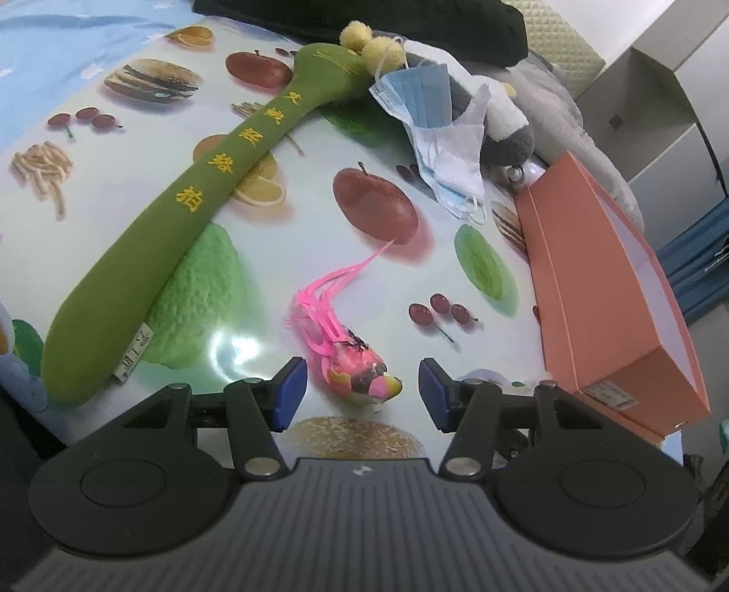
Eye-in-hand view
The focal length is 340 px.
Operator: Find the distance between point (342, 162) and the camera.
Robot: Approximately 29.9 cm
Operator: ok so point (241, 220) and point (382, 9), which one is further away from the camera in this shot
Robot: Point (382, 9)
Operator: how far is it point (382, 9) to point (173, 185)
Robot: Approximately 45.9 cm
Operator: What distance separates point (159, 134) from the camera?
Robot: Approximately 20.5 cm
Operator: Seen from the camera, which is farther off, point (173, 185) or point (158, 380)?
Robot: Point (173, 185)
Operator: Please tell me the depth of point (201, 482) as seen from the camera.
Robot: Approximately 5.1 cm
